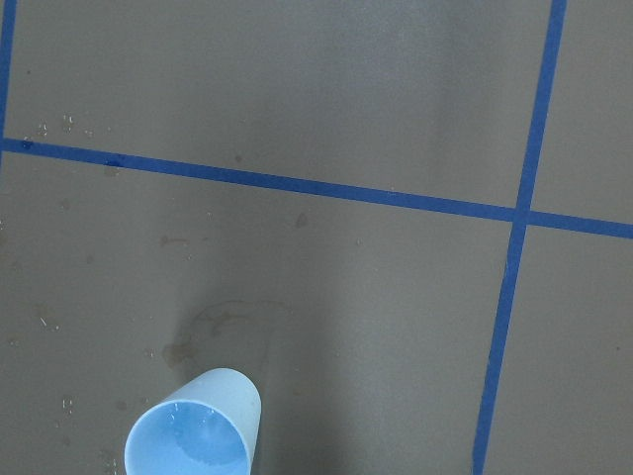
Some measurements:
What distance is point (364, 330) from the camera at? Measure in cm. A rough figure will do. ~34 centimetres.
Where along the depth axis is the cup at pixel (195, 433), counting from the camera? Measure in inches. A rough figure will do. ~13 inches.
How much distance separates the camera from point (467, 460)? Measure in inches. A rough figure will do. ~13 inches.
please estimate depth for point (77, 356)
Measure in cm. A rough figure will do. ~36 centimetres.
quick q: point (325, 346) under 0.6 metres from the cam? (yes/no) Yes.
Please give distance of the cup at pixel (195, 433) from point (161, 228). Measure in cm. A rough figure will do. ~15 centimetres.
